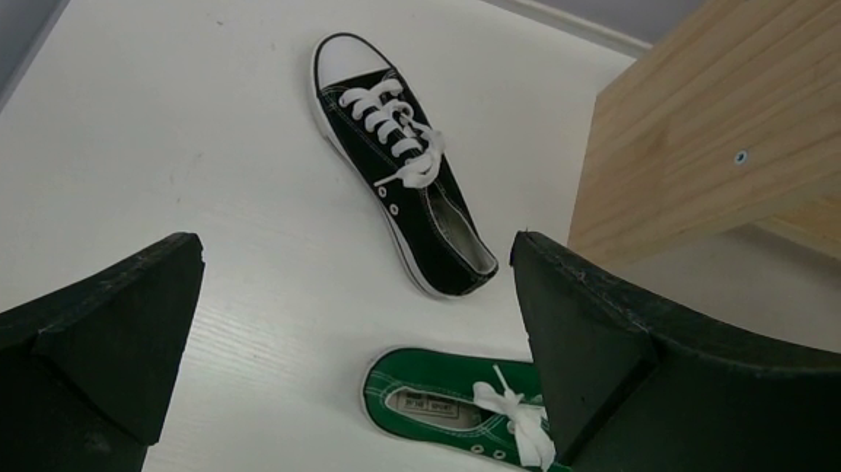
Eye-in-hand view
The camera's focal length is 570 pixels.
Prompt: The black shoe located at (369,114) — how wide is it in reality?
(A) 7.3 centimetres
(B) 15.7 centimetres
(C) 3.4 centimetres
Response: A

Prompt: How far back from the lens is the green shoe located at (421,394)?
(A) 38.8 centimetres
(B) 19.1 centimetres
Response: A

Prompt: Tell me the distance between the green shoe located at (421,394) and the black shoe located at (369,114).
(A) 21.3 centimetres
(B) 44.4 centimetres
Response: A

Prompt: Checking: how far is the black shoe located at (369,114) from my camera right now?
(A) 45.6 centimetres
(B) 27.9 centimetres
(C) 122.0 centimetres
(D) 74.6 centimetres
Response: A

